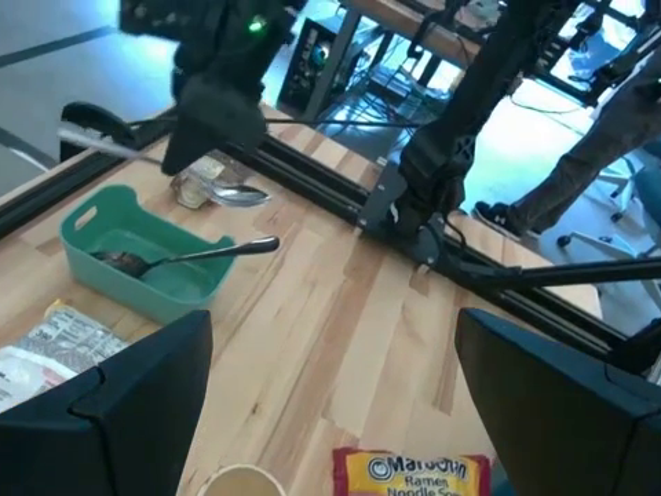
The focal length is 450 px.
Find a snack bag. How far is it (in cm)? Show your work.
Pixel: (371, 473)
Endpoints: (333, 471), (489, 471)
Apparent size = 489 − 333 = 156 px
Actual size ≈ 14.1 cm
Depth = focal length × actual size / apparent size = 450 × 14.1 / 156 = 40.7 cm
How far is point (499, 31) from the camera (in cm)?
46.0
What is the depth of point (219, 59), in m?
0.31
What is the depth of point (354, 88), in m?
2.54
